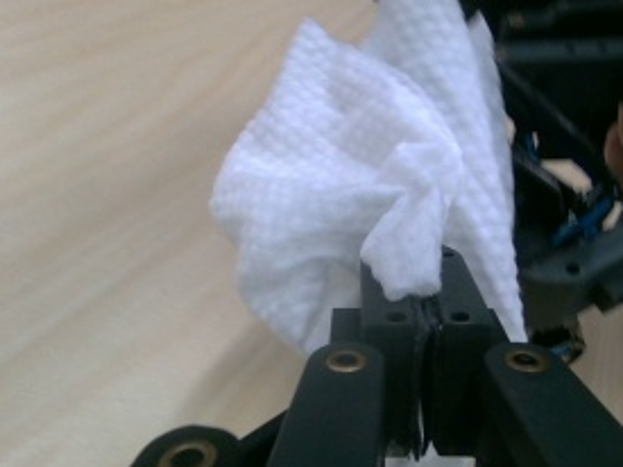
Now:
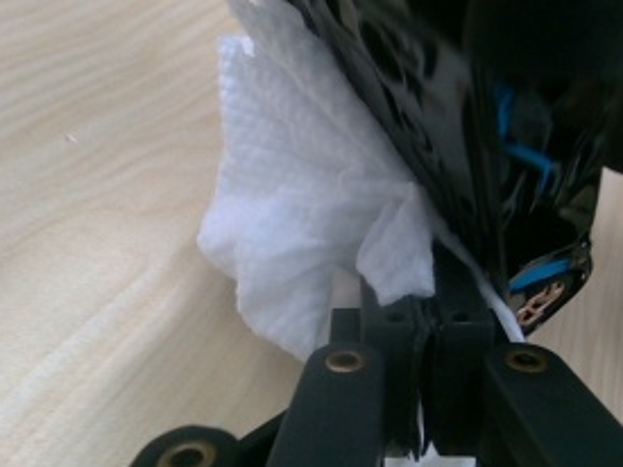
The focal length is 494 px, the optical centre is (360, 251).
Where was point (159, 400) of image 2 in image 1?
hidden
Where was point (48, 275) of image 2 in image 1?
[215, 336]
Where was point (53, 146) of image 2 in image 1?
[210, 240]
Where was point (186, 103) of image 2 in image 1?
hidden
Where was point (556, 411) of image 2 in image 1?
on the gripper
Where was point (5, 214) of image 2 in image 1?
[186, 292]
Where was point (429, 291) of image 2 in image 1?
on the gripper
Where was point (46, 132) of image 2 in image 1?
[205, 230]
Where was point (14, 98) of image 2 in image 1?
[184, 205]
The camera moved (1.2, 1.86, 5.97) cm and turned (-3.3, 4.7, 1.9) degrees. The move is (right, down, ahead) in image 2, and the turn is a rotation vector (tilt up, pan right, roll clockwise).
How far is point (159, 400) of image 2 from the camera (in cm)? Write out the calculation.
In image 1: hidden, so can't triangulate
Estimated depth ≈ 12.9 cm
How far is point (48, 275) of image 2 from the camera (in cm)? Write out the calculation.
In image 1: (215, 336)
Lens distortion: small
Without the rotation = (215, 336) rotated by (3.3, -4.7, -1.9) degrees = (174, 314)
Disparity in x = 174 − 48 = 126 px
Pixels from centre = 174 − 360 = -186 px
Depth = (focal length × move right − pixels from centre × move ahead) ÷ disparity = (494 × 1.2 − (-186) × 5.97) ÷ 126 = (592.8 − (-1110.42)) ÷ 126 = 1703.22 ÷ 126 = 13.5 cm
